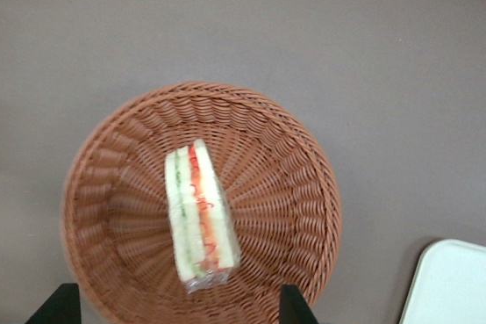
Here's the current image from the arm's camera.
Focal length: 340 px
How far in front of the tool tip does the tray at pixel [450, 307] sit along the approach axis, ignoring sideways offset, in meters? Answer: around 0.228 m
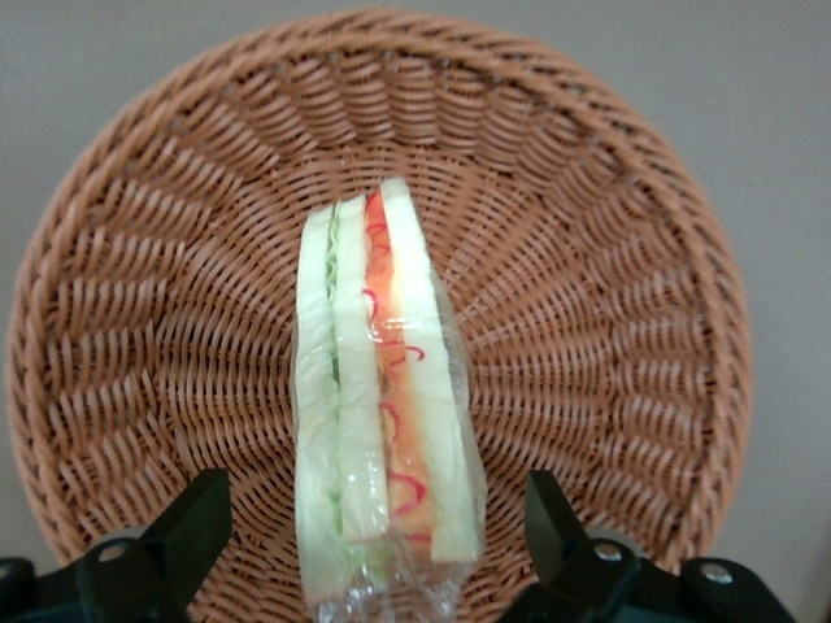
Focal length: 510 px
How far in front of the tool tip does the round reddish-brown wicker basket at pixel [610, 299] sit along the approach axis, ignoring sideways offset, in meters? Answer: around 0.077 m
